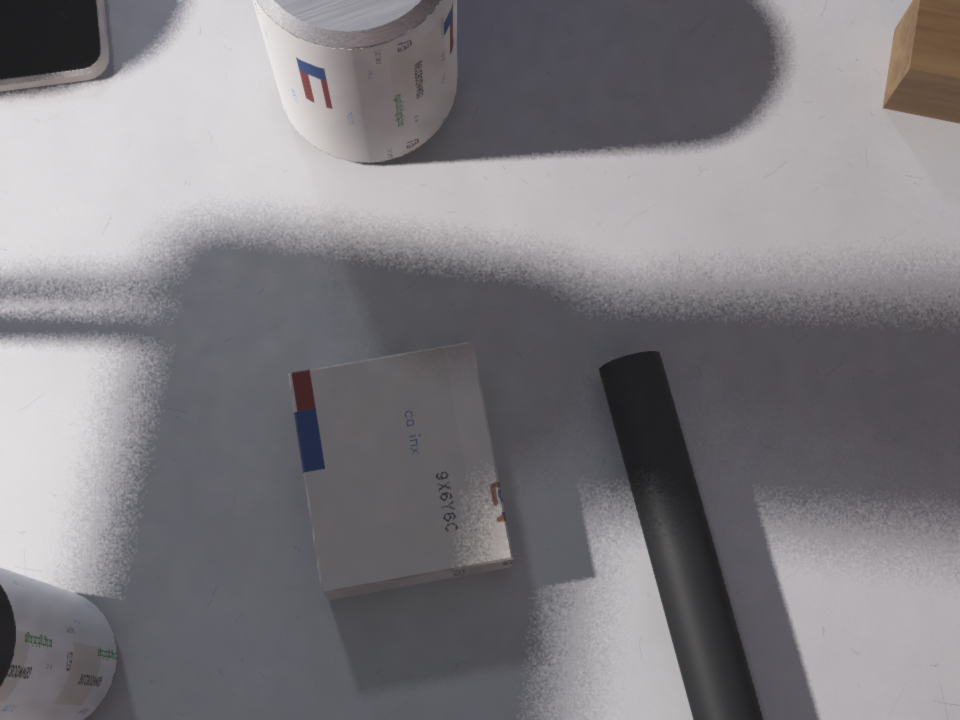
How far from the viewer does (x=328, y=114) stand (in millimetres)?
540

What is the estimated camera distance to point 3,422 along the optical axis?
1.826ft

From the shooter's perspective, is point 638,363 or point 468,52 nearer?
point 638,363

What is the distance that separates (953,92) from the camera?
57.0 centimetres

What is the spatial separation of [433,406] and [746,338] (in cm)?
13.2

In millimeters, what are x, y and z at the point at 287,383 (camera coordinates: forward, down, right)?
(562, 9, -76)

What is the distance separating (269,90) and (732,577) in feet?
0.899

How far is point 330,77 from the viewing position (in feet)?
1.663

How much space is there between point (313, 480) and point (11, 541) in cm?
12.3

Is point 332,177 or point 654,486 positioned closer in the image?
point 654,486

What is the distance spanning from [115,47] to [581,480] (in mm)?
266

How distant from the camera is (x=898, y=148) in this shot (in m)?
0.590

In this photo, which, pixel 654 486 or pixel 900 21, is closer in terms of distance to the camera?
pixel 654 486

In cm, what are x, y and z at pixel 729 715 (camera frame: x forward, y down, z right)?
(50.8, 12.7, 8.9)

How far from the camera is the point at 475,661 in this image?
536mm

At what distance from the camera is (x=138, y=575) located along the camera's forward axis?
0.543 m

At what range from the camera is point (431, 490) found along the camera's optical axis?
523 millimetres

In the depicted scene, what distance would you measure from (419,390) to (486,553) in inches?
2.60

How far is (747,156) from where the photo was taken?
0.589 metres

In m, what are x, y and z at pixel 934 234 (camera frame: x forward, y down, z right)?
(0.581, -0.051, 0.186)

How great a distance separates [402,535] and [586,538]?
76mm
